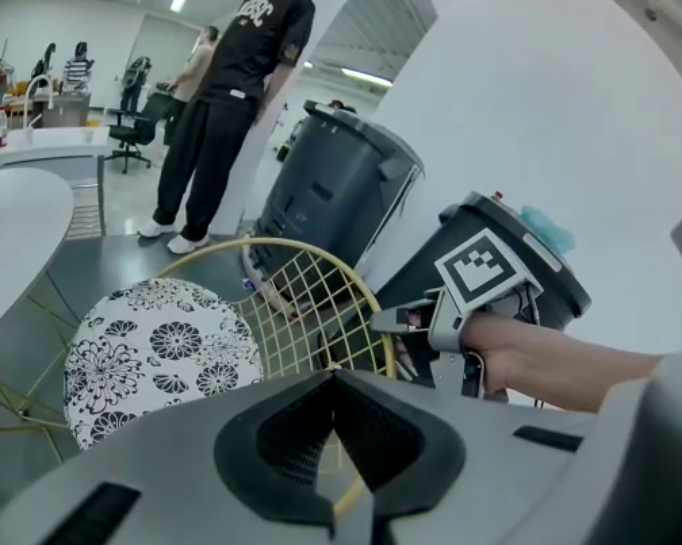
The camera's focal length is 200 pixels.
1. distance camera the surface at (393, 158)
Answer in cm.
~74.8 centimetres
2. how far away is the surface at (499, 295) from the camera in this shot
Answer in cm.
~14.9 centimetres
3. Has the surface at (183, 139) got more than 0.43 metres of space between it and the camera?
Yep
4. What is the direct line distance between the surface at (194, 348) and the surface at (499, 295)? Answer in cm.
~50.9 centimetres
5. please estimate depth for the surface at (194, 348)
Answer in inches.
~14.2 inches
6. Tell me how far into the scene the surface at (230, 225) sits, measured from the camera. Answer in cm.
~133.2 centimetres
